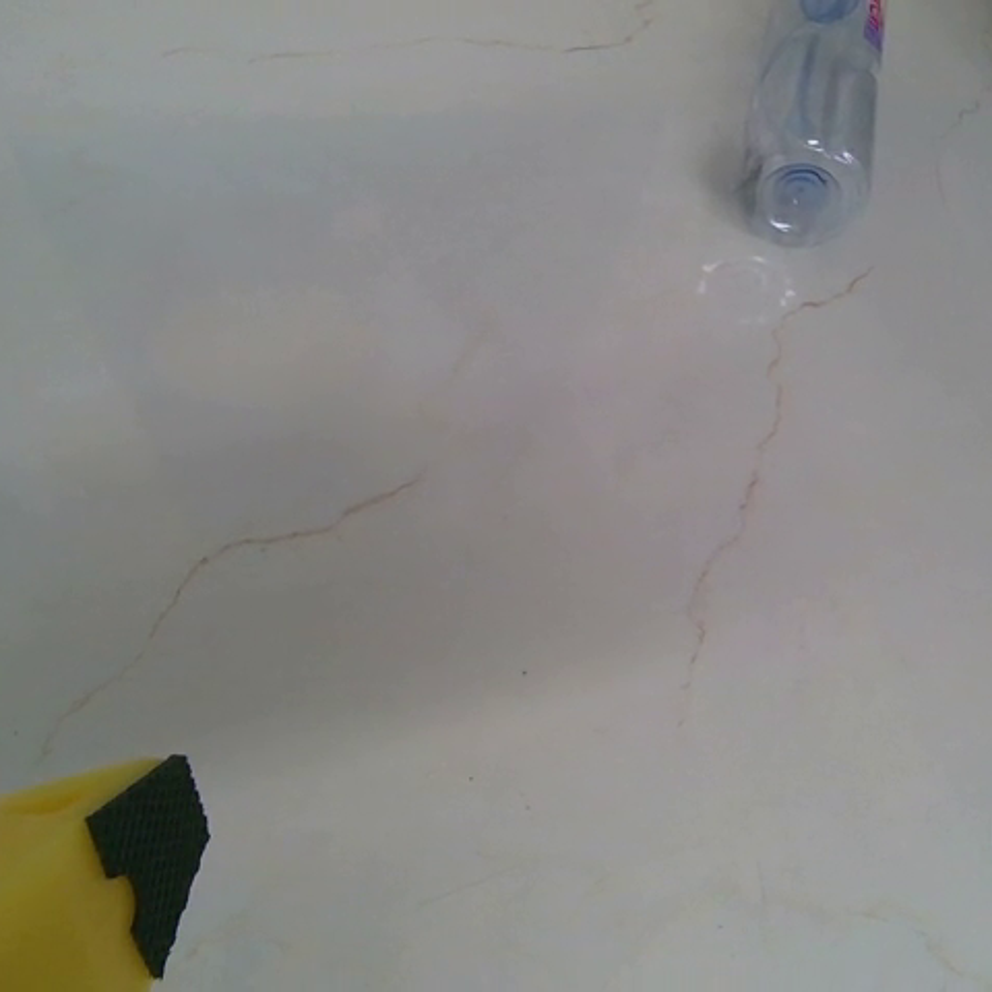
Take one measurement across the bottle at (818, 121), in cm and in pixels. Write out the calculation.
True span ≈ 5.3 cm
Endpoints: (749, 115), (875, 126)
Span in pixels = √((875 - 749)² + (126 - 115)²) = 126 px
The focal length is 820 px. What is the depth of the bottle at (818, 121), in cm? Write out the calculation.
Distance from the camera = focal length · true span / span in pixels = 820 · 5.3 / 126 = 34.5 cm
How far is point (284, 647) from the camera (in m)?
0.237
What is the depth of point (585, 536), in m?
0.275
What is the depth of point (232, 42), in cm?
33.9
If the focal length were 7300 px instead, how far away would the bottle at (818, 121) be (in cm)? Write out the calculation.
Distance from the camera = focal length · true span / span in pixels = 7300 · 5.3 / 126 = 307.1 cm
